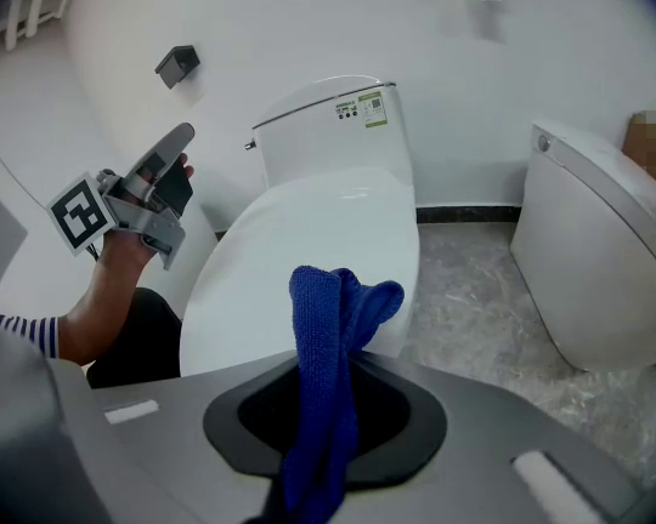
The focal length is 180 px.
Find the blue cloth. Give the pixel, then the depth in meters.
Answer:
[327,342], 0.083 meters

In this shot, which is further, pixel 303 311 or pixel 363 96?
pixel 363 96

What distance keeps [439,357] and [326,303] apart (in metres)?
0.554

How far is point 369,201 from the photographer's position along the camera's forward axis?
265 mm

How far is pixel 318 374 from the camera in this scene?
0.077 m

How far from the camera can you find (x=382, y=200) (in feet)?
0.845

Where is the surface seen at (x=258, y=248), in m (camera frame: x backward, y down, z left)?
(-0.285, -0.022, 0.113)

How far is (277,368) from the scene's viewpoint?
0.254ft

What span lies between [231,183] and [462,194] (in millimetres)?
1168

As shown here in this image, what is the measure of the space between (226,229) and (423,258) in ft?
4.174

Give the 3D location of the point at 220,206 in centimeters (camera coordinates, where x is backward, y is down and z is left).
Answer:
(-107.8, -36.0, 70.7)

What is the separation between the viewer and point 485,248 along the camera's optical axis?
624 mm

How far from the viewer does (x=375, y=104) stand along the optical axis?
301 mm

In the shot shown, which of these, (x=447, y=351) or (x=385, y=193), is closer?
(x=385, y=193)

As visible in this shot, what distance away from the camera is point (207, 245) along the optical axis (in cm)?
93.9

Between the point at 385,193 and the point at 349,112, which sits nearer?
the point at 385,193

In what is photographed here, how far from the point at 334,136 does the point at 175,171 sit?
33.6 centimetres

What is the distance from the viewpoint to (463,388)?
2.08 inches
